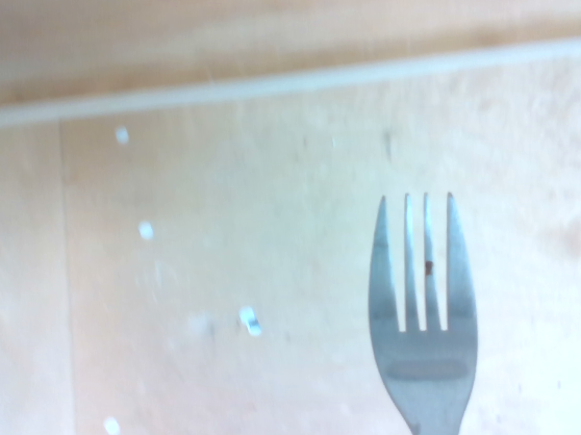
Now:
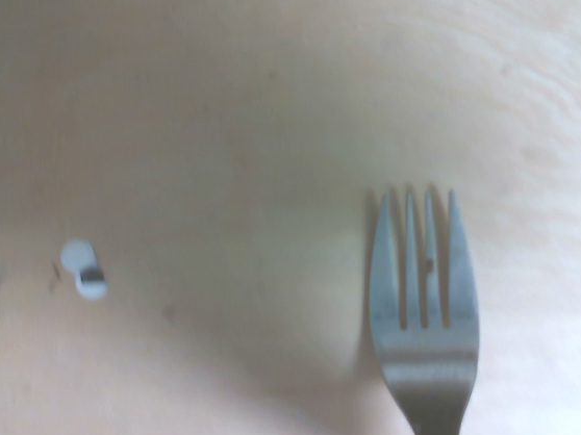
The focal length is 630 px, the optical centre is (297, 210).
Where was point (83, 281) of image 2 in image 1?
[250, 326]
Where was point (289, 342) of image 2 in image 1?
[348, 345]
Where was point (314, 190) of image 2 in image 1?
[351, 273]
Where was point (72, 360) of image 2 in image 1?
[249, 364]
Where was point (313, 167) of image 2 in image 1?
[349, 262]
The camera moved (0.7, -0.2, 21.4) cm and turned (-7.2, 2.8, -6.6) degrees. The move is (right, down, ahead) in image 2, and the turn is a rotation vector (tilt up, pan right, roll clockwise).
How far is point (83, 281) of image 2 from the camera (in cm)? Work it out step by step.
In image 1: (250, 326)
Lens distortion: small
Without the rotation = (250, 326) rotated by (7.2, -2.8, 6.6) degrees = (211, 238)
Disparity in x = 211 - 83 = 128 px
Pixels from centre = 211 - 297 = -86 px
Depth = (focal length * move right - pixels from centre * move ahead) / disparity = (630 * 0.7 - (-86) * 21.4) / 128 = (441 - (-1840.4)) / 128 = 2281.4 / 128 = 17.8 cm
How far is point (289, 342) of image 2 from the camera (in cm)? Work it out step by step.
In image 1: (348, 345)
Lens distortion: small
Without the rotation = (348, 345) rotated by (7.2, -2.8, 6.6) degrees = (305, 267)
Disparity in y = 267 - 342 = -75 px
Pixels from centre = 267 - 210 = 57 px
Depth = (focal length * move down - pixels from centre * move ahead) / disparity = (630 * (-0.2) - 57 * 21.4) / (-75) = (-126 - 1219.8) / (-75) = -1345.8 / (-75) = 17.9 cm
